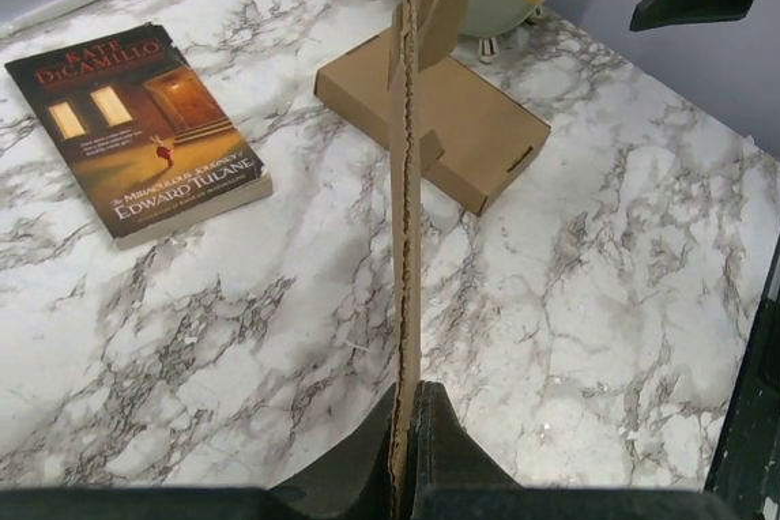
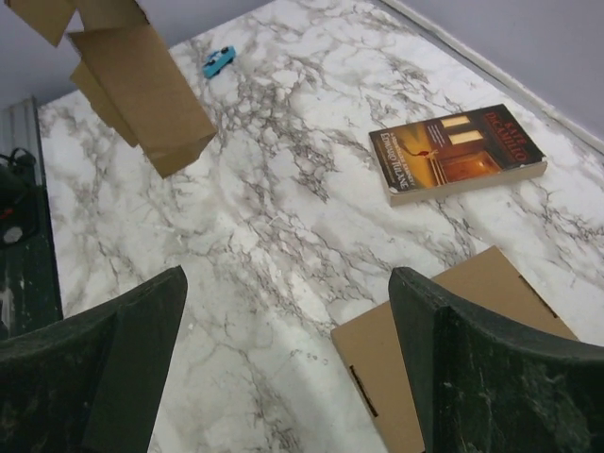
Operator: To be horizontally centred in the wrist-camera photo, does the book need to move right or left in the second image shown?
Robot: Left.
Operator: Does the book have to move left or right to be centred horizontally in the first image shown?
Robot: Right.
